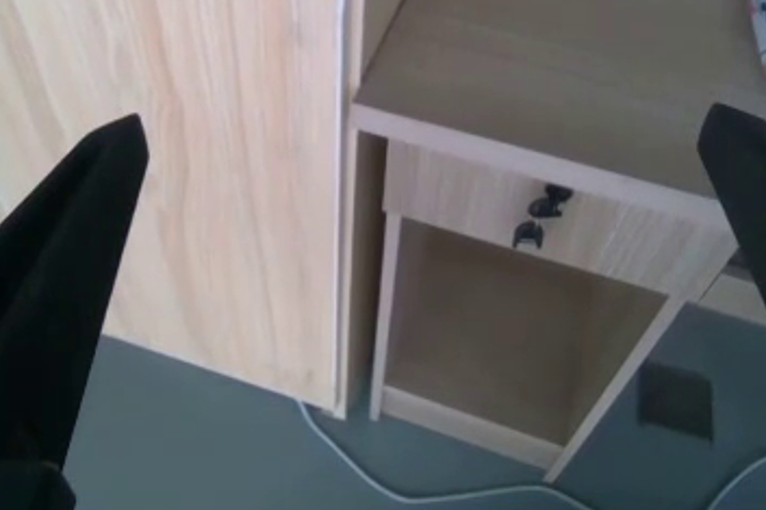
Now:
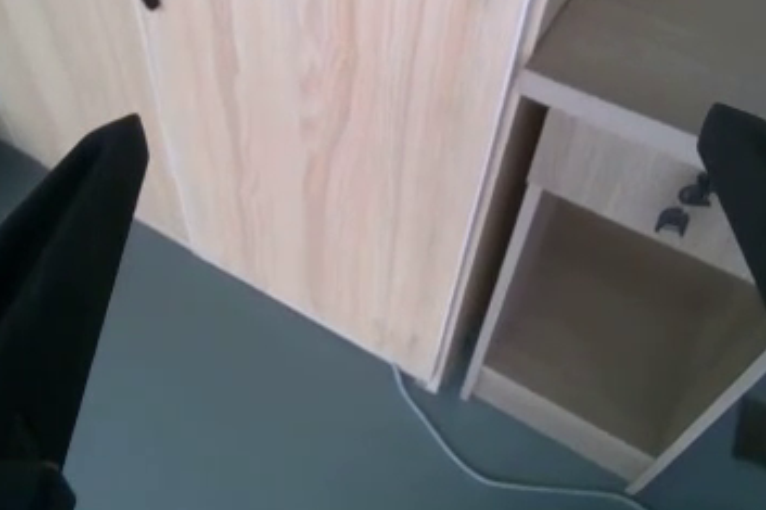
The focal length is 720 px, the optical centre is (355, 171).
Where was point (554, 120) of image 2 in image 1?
[396, 150]
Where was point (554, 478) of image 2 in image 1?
[472, 482]
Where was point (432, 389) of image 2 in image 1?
[340, 415]
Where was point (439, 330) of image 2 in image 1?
[332, 361]
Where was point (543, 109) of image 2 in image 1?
[383, 141]
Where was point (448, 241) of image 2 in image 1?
[318, 278]
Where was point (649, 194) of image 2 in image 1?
[502, 210]
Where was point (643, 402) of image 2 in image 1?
[544, 392]
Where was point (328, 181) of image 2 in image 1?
[185, 233]
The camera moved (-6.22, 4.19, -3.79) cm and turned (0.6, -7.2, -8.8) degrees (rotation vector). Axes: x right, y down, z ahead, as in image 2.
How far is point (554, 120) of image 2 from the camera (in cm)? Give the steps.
In image 1: (396, 150)
Lens distortion: small
Without the rotation = (396, 150) rotated by (-0.6, 7.2, 8.8) degrees = (490, 171)
Disparity in x = 490 - 554 = -64 px
Pixels from centre = 490 - 355 = 135 px
Depth = (focal length * move right - pixels from centre * move ahead) / disparity = (720 * (-6.22) - 135 * (-3.79)) / (-64) = (-4478.4 - (-511.65)) / (-64) = -3966.75 / (-64) = 62.0 cm
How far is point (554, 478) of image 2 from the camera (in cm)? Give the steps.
In image 1: (472, 482)
Lens distortion: small
Without the rotation = (472, 482) rotated by (-0.6, 7.2, 8.8) degrees = (516, 521)
Disparity in y = 521 - 478 = 43 px
Pixels from centre = 521 - 171 = 350 px
Depth = (focal length * move down - pixels from centre * move ahead) / disparity = (720 * 4.19 - 350 * (-3.79)) / 43 = (3016.8 - (-1326.5)) / 43 = 4343.3 / 43 = 101.0 cm
